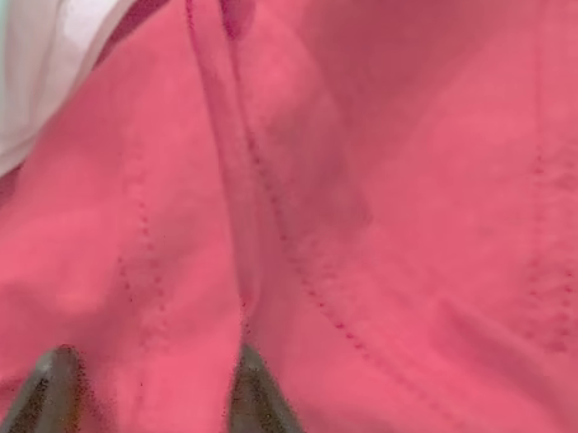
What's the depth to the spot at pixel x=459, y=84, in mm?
~148 mm
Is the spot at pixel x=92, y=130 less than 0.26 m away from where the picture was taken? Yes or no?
yes
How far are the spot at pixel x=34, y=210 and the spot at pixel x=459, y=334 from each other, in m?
~0.079 m
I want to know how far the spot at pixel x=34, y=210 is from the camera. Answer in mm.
~116 mm
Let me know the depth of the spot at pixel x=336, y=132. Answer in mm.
~123 mm
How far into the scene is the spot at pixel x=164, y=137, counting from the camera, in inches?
~4.4 in
